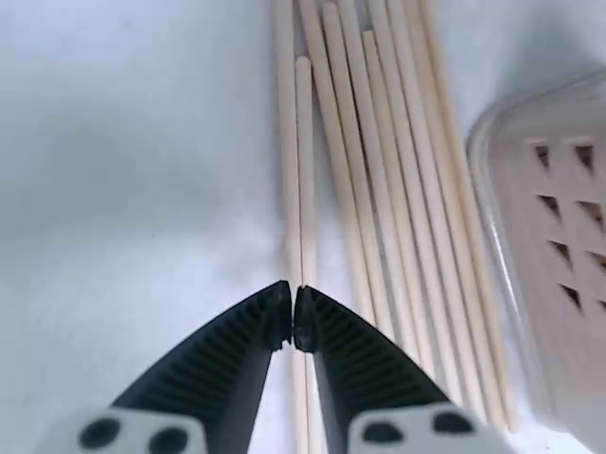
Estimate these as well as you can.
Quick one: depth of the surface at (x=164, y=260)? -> 0.157 m or so.
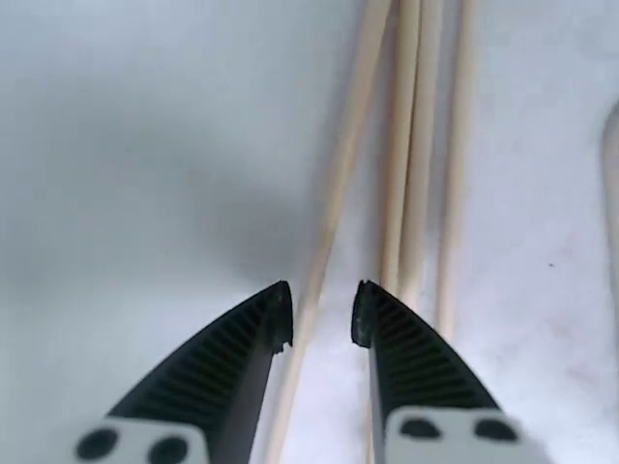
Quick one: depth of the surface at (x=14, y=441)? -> 0.147 m or so.
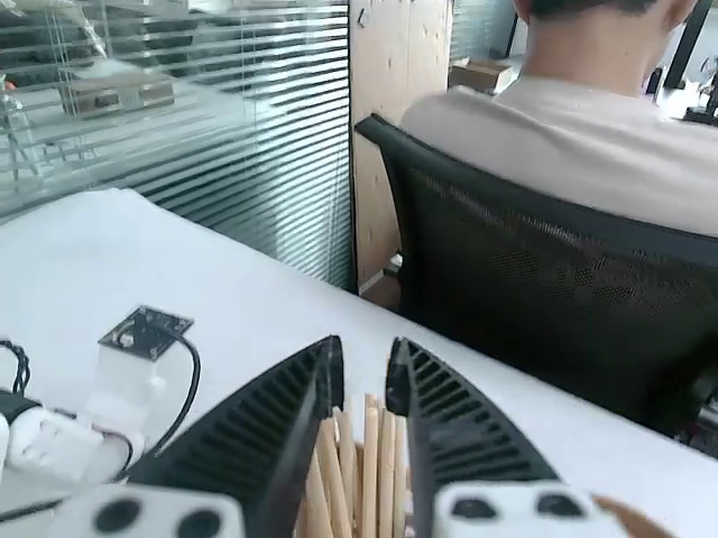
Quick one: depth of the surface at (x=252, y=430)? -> 0.095 m or so.
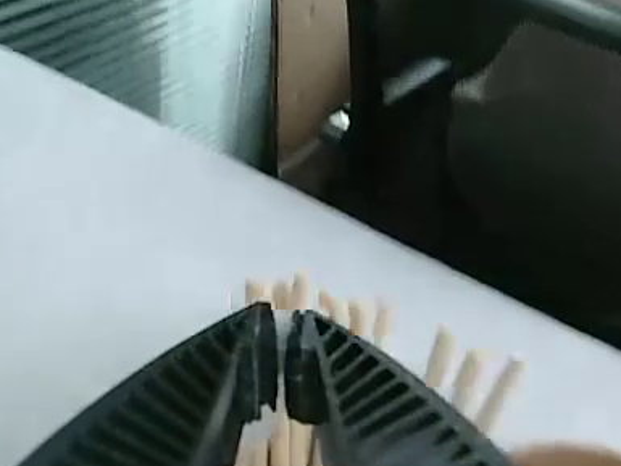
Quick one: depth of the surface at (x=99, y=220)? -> 0.487 m or so.
